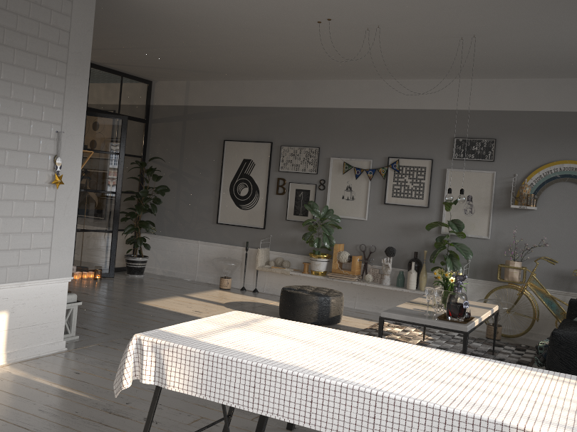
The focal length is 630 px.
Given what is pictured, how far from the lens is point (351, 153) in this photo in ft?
27.3

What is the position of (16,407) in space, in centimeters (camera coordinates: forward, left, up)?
(381, 163, -115)

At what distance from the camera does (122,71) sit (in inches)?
363

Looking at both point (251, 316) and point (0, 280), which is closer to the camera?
point (251, 316)

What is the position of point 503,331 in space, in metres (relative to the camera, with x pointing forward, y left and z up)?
(7.41, -2.50, -1.34)

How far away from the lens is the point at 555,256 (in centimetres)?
716

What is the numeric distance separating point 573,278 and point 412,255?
1.85 meters

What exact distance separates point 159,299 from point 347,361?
18.0 feet

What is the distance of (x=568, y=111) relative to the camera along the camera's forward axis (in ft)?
23.3

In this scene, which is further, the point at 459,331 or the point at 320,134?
the point at 320,134

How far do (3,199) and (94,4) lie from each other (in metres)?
1.74

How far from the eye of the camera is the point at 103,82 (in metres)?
8.98

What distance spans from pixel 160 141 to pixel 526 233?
5.53 metres

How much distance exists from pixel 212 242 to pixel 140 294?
5.53 ft

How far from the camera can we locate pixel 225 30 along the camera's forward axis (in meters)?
6.29

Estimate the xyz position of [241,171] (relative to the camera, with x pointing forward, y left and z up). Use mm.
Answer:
(9069, 673, 649)

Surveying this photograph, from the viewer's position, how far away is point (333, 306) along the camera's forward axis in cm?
697

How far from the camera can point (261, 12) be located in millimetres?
5520

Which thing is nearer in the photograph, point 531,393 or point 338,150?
point 531,393

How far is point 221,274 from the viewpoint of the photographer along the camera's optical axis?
8.81 meters

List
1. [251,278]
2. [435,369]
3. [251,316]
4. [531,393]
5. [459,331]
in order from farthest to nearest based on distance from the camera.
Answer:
[251,278] > [459,331] > [251,316] > [435,369] > [531,393]

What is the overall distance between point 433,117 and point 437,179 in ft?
2.57

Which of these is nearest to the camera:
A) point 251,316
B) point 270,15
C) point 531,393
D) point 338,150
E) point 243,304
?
point 531,393
